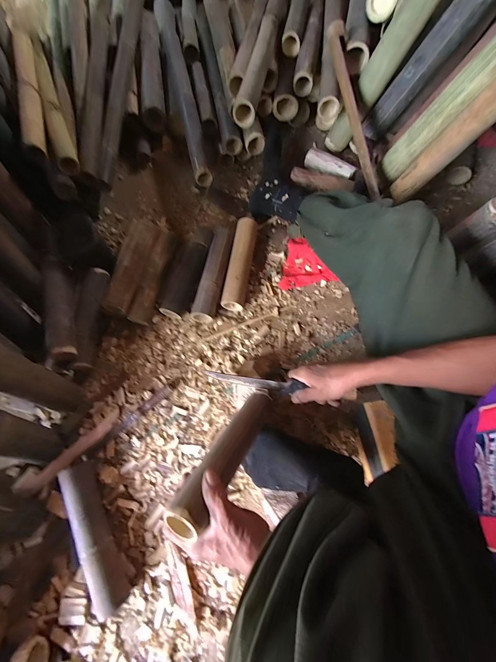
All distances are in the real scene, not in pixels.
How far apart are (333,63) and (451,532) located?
949 millimetres

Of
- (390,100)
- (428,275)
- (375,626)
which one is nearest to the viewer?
(375,626)

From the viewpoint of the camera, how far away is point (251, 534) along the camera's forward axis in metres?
0.325

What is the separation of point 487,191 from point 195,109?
0.898 metres

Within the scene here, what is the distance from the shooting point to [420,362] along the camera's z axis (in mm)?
383

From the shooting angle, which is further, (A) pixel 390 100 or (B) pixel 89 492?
(A) pixel 390 100

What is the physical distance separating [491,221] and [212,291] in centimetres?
59.1

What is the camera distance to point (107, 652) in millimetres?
466

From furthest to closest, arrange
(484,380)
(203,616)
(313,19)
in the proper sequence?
(313,19) > (203,616) > (484,380)

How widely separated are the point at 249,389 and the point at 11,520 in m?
0.499

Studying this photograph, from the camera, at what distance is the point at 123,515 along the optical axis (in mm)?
536

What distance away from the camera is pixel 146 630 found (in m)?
0.474

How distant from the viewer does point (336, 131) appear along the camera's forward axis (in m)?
0.850

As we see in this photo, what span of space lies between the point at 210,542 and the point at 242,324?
0.440 meters

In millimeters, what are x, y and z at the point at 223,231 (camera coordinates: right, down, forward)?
(-67, -268, 698)

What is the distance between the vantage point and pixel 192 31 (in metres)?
0.908

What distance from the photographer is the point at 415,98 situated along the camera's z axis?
0.663 m

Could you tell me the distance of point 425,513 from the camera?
248 mm

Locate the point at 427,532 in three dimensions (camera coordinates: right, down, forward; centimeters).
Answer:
(15.3, 17.2, 22.0)

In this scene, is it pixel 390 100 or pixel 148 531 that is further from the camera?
pixel 390 100

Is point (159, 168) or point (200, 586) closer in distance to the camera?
point (200, 586)

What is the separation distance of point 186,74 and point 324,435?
114.3 centimetres

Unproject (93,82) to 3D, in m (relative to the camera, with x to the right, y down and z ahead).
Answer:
(-0.480, -0.772, 0.802)
